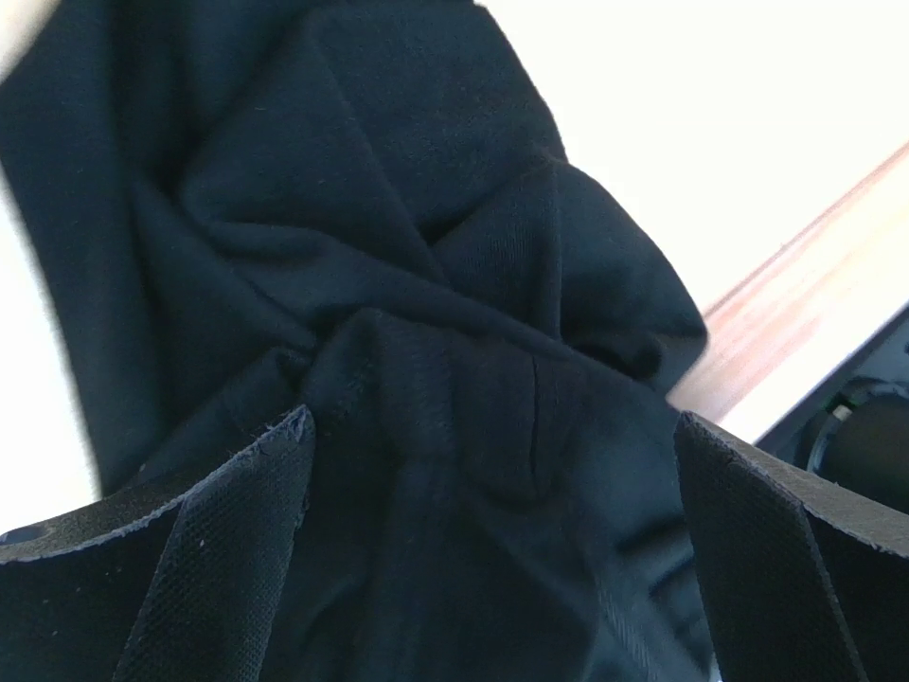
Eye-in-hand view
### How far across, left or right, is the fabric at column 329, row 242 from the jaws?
left by 3.6 centimetres

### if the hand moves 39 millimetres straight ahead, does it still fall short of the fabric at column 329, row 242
no

